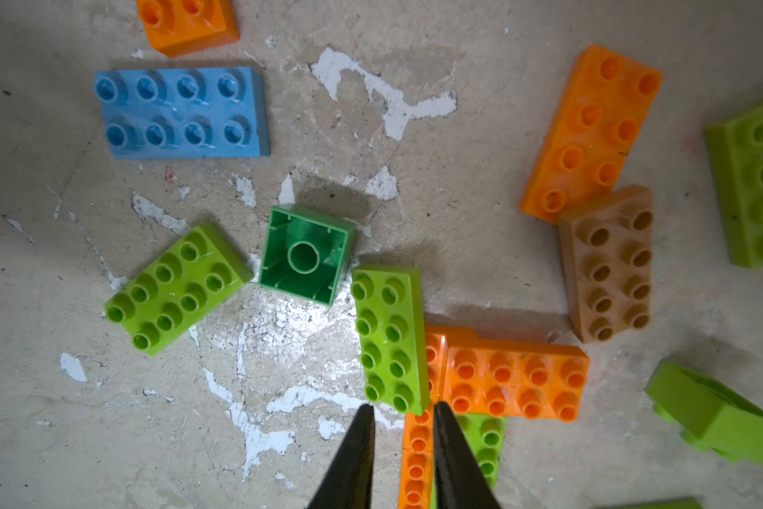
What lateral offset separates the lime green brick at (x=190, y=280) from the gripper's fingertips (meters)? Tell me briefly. Around 0.099m left.
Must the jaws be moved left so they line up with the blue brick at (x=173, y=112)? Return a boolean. true
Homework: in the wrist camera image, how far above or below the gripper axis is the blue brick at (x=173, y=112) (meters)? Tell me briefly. 0.084m up in the wrist view.
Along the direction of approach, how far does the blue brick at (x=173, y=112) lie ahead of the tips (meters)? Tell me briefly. About 0.066m, forward only.
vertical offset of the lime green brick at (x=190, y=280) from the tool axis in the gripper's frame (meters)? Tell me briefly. The lime green brick at (x=190, y=280) is 0.018m up.
